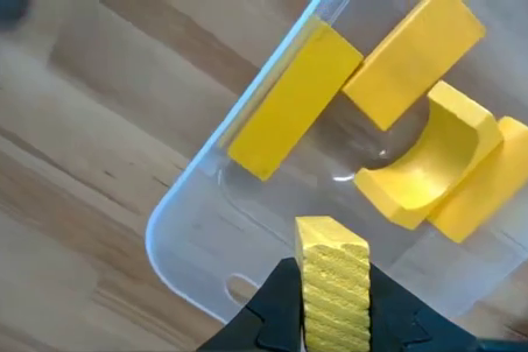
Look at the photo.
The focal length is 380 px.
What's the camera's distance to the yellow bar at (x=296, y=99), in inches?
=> Roughly 7 in.
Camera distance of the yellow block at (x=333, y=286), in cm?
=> I'd estimate 8 cm.
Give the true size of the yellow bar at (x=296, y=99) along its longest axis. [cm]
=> Around 7 cm long.
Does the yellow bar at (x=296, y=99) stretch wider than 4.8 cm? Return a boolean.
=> False
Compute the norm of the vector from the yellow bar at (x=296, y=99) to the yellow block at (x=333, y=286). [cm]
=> Somewhere around 11 cm.
